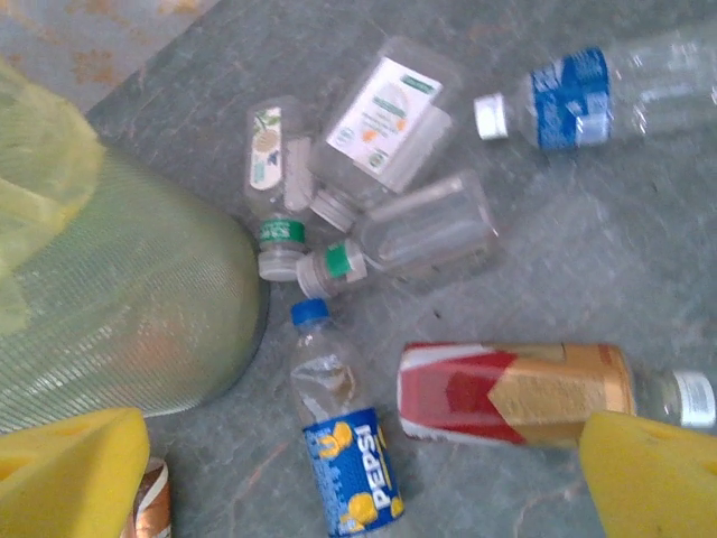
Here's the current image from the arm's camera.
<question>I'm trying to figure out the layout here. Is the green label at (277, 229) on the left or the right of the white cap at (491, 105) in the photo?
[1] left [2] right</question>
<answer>1</answer>
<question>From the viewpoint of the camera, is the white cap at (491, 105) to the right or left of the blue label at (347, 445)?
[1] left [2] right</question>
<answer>2</answer>
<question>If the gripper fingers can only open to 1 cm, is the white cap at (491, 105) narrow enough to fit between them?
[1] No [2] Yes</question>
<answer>1</answer>
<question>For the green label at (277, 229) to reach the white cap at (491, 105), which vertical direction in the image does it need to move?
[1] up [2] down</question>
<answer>1</answer>
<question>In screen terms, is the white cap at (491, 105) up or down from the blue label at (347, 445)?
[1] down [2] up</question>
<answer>2</answer>
